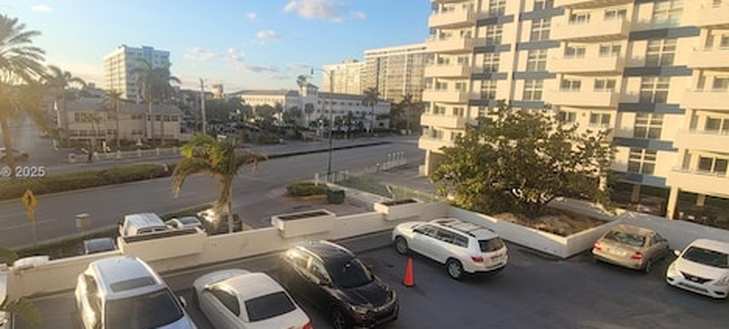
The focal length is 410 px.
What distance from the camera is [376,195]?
28.4m

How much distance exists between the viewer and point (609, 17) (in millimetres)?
29011

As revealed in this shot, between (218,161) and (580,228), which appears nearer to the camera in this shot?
(218,161)

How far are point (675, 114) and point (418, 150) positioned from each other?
42.0m

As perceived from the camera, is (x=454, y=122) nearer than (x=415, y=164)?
Yes

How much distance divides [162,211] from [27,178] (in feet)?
38.2

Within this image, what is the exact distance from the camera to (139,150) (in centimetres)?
4562

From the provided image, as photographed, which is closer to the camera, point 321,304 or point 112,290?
point 112,290

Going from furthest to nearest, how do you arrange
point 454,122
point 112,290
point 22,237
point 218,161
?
point 454,122 > point 22,237 > point 218,161 > point 112,290

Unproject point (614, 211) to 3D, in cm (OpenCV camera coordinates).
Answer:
(1238, 236, 2104)

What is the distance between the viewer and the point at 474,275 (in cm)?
1358

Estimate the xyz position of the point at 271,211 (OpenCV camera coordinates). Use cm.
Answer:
(-607, 306, 2627)

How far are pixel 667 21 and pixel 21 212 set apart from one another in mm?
40541

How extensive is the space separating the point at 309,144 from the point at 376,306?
58.8 m

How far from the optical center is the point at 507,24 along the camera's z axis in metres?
36.2

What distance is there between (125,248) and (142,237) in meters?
0.54

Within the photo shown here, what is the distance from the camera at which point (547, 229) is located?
20.4 m

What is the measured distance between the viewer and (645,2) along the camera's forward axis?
27.6 meters

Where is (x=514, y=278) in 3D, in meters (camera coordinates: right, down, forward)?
(5.17, 3.96, 14.41)

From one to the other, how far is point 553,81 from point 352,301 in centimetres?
2847

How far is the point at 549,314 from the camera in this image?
11851 millimetres

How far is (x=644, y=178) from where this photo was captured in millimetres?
27564

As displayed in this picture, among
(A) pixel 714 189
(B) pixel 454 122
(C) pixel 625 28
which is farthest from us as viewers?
(B) pixel 454 122
